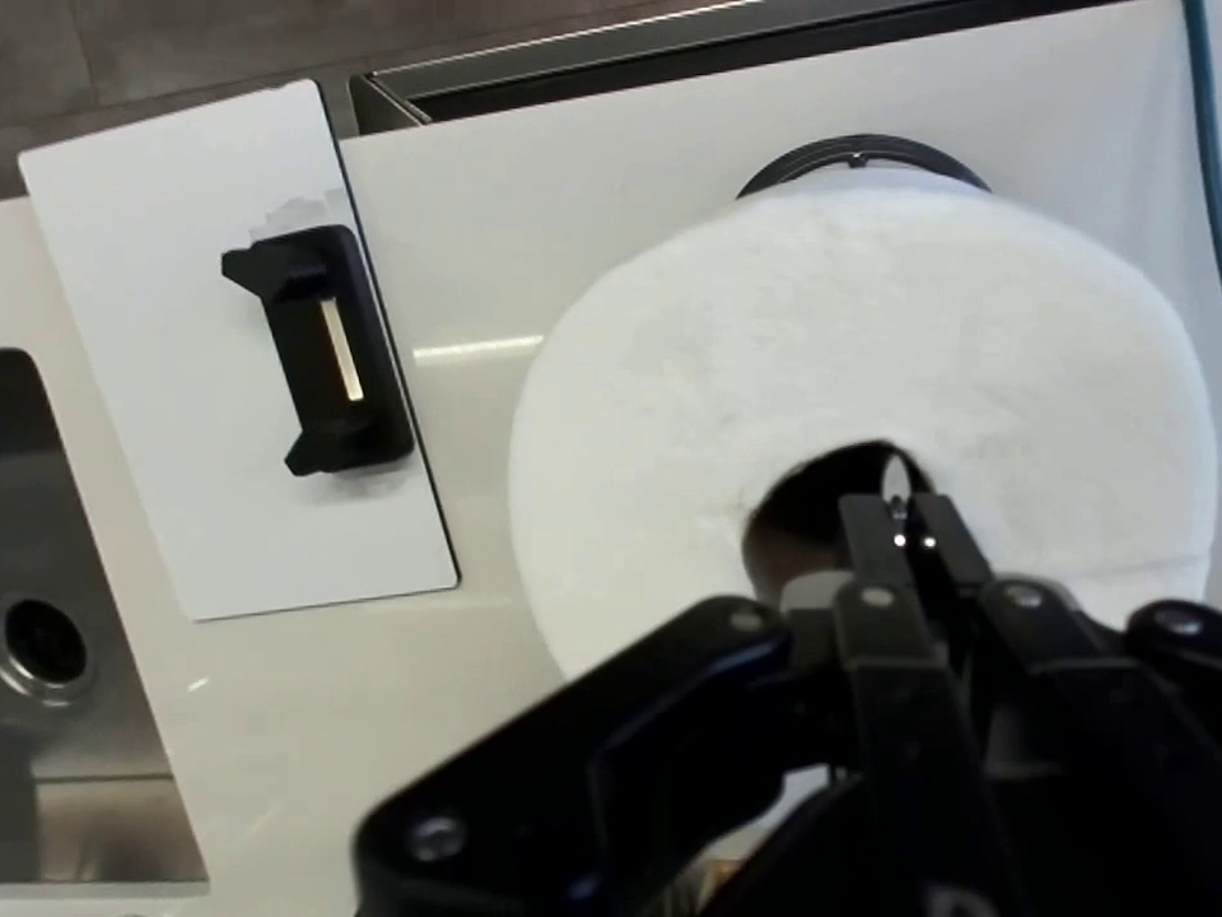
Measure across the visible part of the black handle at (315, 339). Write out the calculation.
Real span ≈ 13.9 cm
Endpoints: (283, 234), (354, 468)
Apparent span = √((354 - 283)² + (468 - 234)²) = 245 px
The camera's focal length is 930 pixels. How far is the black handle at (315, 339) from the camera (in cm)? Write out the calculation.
Distance = focal length × real span / apparent span = 930 × 13.9 / 245 = 52.8 cm
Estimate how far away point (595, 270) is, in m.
0.515
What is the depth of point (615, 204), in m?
0.504
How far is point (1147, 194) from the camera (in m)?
0.458
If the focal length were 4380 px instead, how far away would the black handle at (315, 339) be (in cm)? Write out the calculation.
Distance = focal length × real span / apparent span = 4380 × 13.9 / 245 = 248.5 cm
